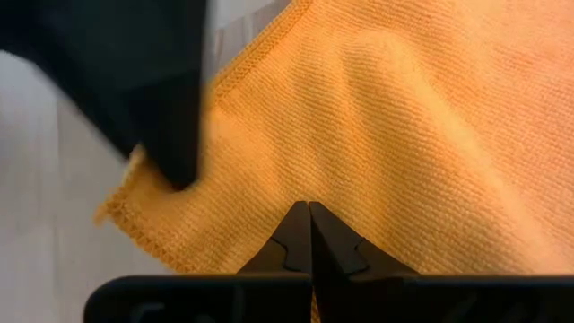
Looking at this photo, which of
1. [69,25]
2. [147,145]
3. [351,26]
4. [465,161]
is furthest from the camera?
[351,26]

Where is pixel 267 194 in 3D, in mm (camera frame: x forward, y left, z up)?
(115, 7, -12)

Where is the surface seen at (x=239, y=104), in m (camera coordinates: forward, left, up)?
(0.132, 0.021, 0.027)

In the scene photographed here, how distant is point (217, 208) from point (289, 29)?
3.59 inches

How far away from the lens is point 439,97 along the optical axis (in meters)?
0.119

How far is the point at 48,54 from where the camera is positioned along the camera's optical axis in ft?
0.204

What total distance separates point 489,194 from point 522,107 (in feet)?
0.145

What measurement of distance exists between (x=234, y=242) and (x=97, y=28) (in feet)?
0.263

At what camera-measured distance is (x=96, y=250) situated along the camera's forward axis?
0.121 metres

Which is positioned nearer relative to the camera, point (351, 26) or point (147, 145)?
point (147, 145)

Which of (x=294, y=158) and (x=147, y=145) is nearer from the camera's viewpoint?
(x=147, y=145)

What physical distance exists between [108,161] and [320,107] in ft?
0.334

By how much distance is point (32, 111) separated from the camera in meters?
0.159

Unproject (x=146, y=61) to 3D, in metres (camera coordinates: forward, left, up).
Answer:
(0.073, 0.035, 0.026)

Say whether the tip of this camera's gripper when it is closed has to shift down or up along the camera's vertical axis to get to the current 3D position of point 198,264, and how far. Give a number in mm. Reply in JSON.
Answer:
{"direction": "down", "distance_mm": 20}

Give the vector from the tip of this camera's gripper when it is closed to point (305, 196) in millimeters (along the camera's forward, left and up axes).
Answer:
(5, 3, 5)

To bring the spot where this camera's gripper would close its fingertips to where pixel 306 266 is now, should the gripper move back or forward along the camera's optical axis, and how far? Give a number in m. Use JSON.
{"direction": "back", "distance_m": 0.048}

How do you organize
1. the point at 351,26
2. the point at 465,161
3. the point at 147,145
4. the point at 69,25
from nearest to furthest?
the point at 69,25 < the point at 147,145 < the point at 465,161 < the point at 351,26

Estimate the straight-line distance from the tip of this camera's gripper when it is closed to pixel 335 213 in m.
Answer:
0.009

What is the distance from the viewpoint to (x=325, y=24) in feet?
0.459

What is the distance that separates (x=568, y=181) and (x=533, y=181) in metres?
0.011

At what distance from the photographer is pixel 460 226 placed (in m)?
0.097

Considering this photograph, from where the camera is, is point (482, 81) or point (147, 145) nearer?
point (147, 145)

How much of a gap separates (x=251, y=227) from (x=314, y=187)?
0.029m

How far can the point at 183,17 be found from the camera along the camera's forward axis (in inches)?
2.98

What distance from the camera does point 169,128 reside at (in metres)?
0.084

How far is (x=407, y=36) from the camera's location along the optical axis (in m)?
0.131
